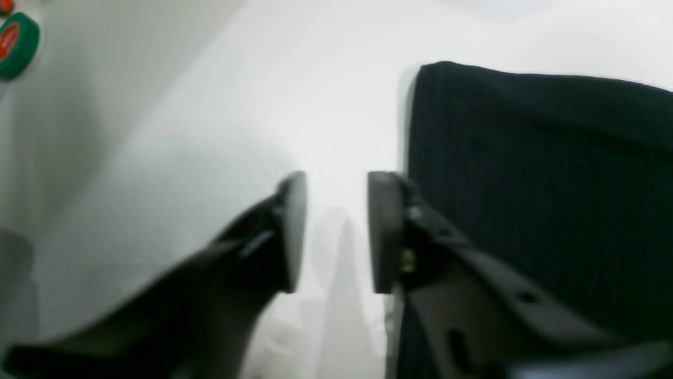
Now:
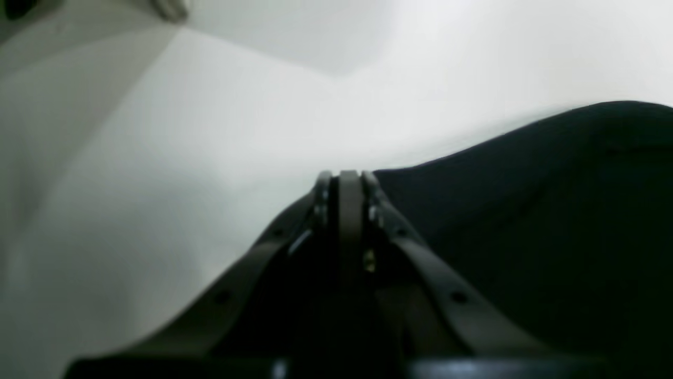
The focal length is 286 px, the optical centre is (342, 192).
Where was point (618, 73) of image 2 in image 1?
out of view
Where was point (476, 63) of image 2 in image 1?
out of view
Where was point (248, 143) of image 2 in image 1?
[368, 111]
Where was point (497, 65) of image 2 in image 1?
out of view
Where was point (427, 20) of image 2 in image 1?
out of view
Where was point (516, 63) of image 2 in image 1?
out of view
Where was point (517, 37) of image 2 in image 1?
out of view
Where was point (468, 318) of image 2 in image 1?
on the gripper
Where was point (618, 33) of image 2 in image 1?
out of view
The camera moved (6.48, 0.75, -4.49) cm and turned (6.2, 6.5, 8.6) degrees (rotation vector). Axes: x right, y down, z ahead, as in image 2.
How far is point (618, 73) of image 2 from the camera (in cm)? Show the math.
Same point in image 1: out of view, so can't triangulate
Depth by eye ~ 22.7 cm
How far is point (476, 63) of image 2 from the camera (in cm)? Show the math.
Same point in image 1: out of view, so can't triangulate
Depth by eye ~ 23.6 cm
